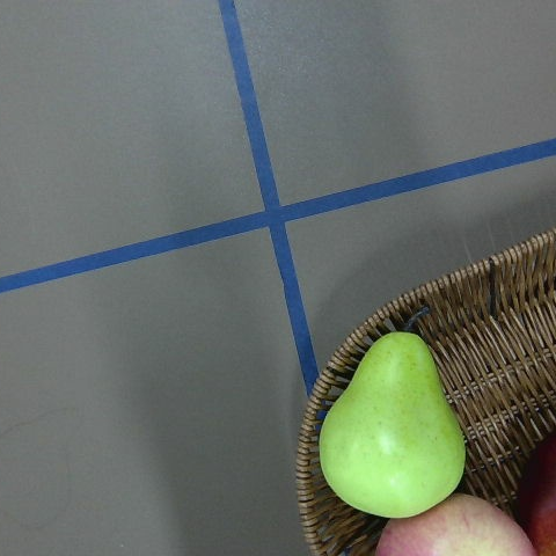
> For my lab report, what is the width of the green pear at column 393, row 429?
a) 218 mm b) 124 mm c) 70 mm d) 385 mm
c) 70 mm
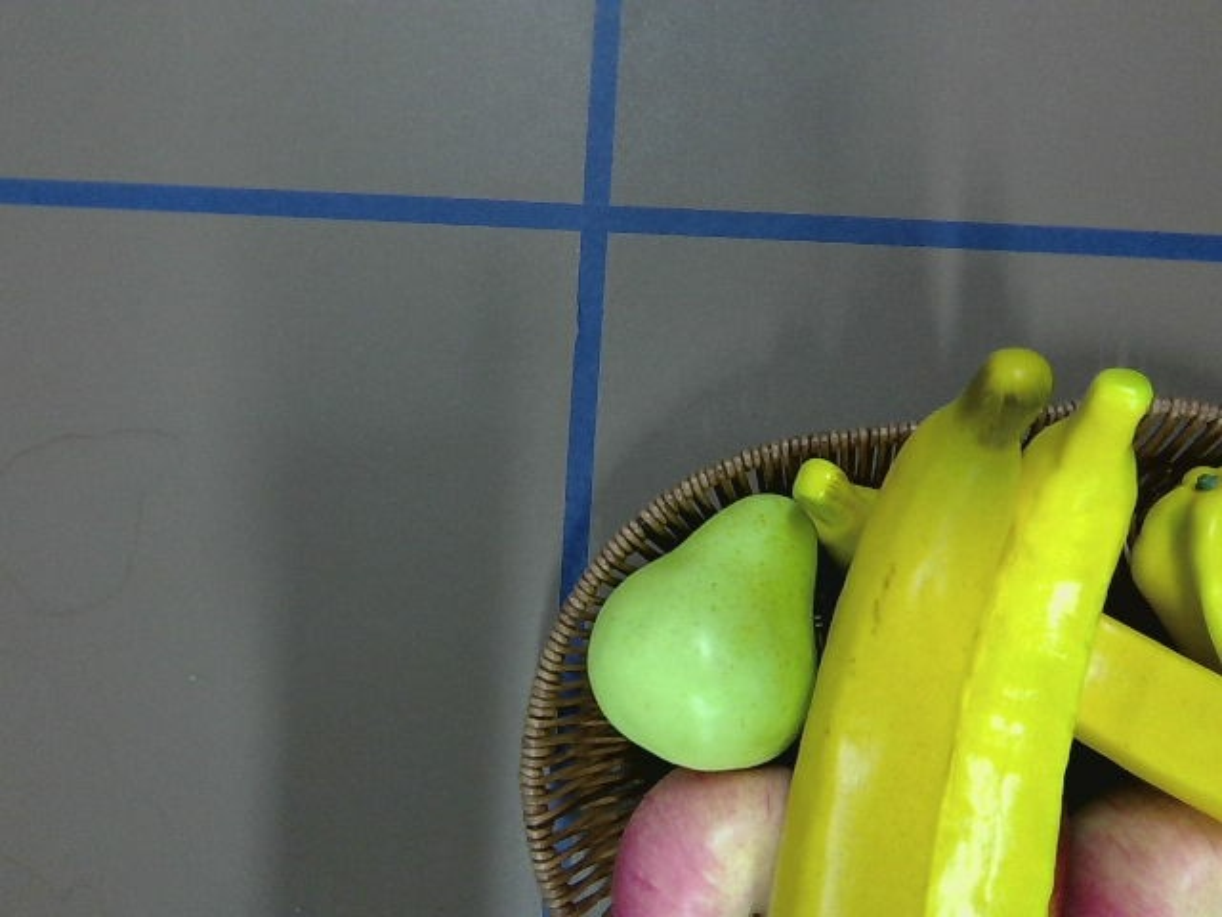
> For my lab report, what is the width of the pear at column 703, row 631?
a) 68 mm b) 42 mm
a) 68 mm
